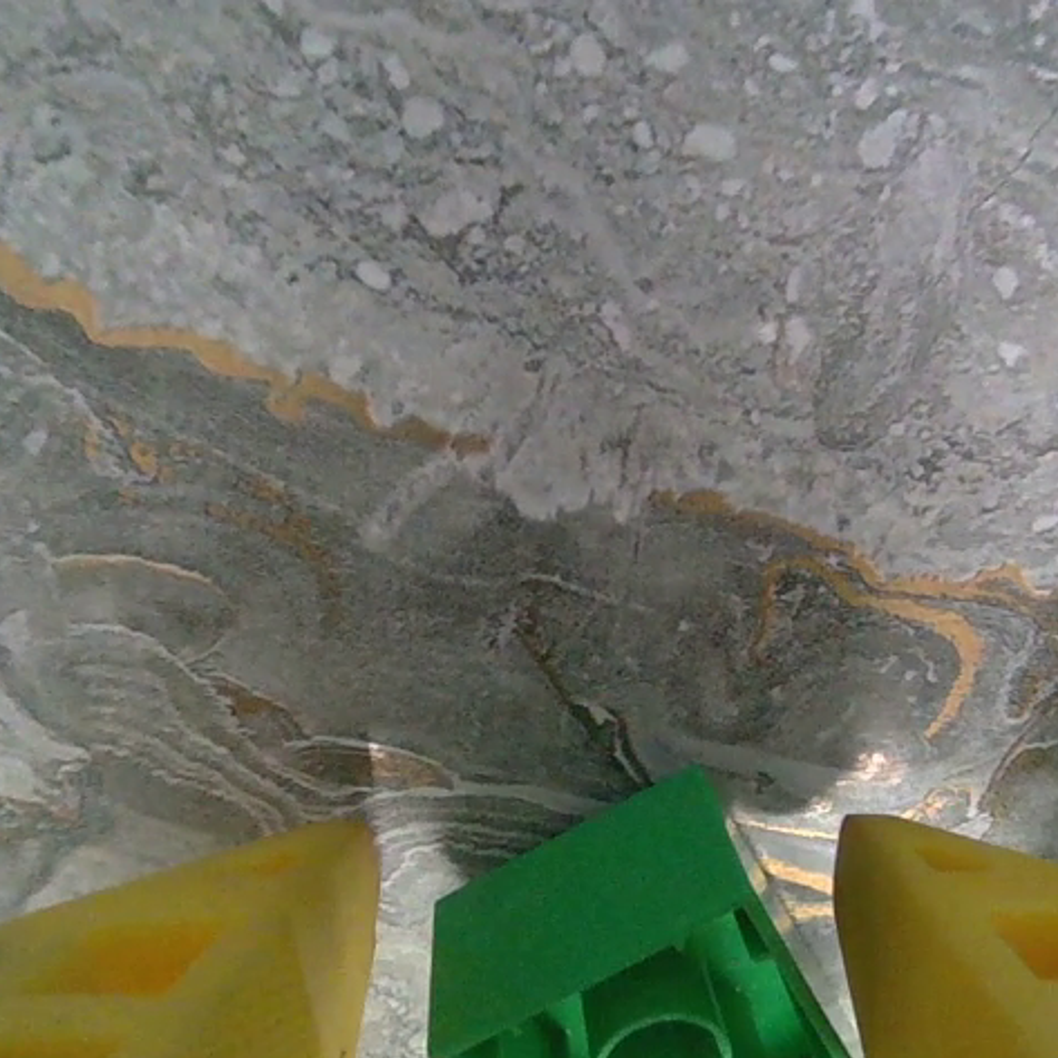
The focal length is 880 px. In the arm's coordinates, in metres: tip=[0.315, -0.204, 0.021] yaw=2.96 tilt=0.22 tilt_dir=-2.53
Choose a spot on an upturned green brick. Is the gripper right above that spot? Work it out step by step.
Upturned green brick: pixel (613, 927)
Spot straight below the gripper: (602, 868)
Gap right in the picture ≈ -0.001 m
Gap up in the picture ≈ 0.005 m, after correcting for the viewing angle (in raw pixels, the point is below the landing spot)
Picture right, in the arm's axes = (cos(yaw), sin(yaw)) = (cos(2.96), sin(2.96)) = (-0.984, 0.181)
Picture up, in the arm's axes = (-sin(yaw), cos(yaw)) = (-0.181, -0.984)
Move = gap right × picture right + gap up × picture up = -0.001 × (-0.984, 0.181) + 0.005 × (-0.181, -0.984) = (0.000, -0.005) m
Target = tip + move = (0.315, -0.204) + (0.000, -0.005) = (0.315, -0.209) m
Distance to move = √(0.000² + (-0.005)²) = 0.005 m
Lined up (within 0.02 m)? 0.005 < 0.02, so yes
